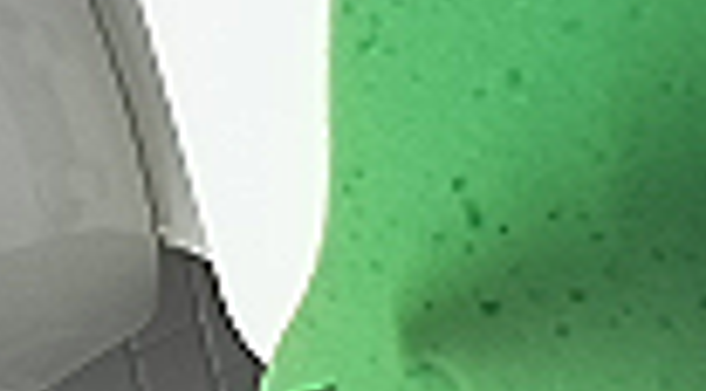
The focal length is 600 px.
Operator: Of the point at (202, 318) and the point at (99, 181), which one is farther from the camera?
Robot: the point at (202, 318)
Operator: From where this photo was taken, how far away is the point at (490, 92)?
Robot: 0.113 m
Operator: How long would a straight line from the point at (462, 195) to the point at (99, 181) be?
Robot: 0.342 m
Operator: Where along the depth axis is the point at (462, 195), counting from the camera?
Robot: 0.127 m
